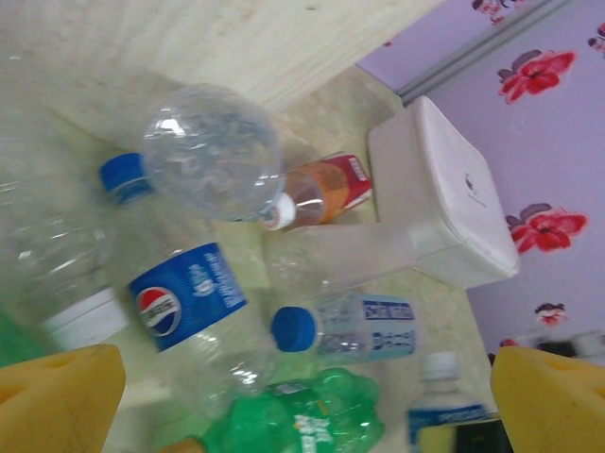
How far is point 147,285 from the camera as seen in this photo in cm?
19.5

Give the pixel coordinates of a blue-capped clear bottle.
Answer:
(354, 330)

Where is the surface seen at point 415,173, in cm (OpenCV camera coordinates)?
(14.1, -6.6, 46.4)

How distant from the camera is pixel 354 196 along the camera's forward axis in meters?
0.356

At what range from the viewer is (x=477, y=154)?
632mm

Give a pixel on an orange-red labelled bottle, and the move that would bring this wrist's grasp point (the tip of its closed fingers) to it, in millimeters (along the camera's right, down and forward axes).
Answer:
[326, 189], offset (20, -62, 225)

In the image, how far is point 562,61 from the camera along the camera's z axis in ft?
2.042

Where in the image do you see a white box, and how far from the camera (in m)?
[444, 198], 0.433 m

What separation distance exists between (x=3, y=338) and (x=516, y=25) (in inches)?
32.41

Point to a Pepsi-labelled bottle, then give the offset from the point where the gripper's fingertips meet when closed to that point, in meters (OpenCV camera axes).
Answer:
[189,297], offset (-0.060, 0.008, 0.099)

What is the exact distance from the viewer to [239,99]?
0.534ft

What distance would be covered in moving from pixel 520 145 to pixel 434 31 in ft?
0.837

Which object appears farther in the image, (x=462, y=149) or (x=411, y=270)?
(x=462, y=149)

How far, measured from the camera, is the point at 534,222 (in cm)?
62.8

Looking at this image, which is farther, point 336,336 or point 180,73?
point 336,336

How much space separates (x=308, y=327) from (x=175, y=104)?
173 millimetres

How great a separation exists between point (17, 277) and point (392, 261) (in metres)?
0.299

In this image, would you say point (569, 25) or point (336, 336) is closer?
point (336, 336)

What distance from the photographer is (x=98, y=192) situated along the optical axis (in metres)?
0.223

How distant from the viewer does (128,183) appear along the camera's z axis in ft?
0.696

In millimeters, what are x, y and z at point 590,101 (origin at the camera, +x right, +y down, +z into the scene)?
(464, -201, 593)

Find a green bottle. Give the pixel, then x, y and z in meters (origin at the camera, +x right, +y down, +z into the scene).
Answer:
(302, 425), at (0.000, 0.112, 0.208)
